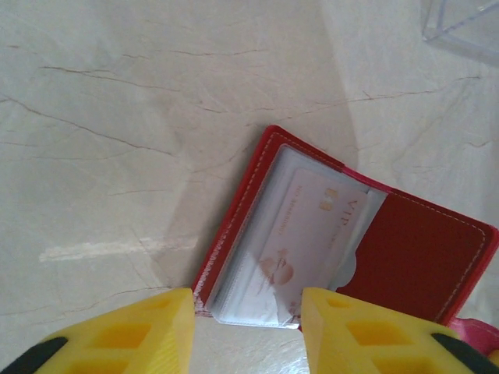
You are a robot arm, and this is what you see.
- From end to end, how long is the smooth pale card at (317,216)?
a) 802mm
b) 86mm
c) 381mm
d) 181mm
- b) 86mm
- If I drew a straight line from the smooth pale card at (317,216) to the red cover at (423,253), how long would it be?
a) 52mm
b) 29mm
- a) 52mm
